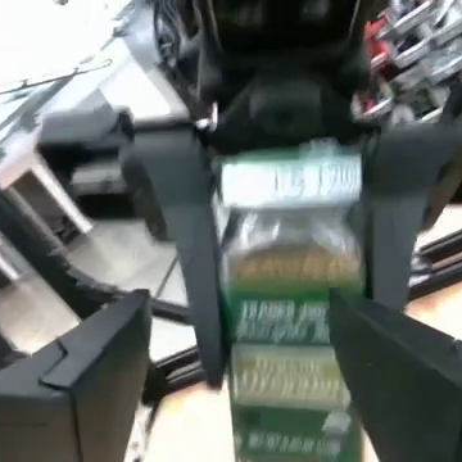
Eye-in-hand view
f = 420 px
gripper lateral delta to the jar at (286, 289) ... 15 millimeters to the right
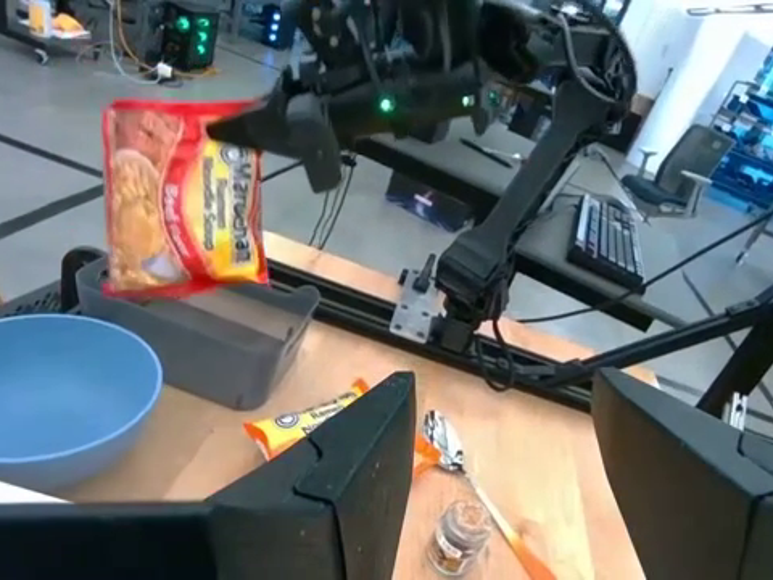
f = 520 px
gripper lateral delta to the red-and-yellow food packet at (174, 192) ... 218 millimeters to the left
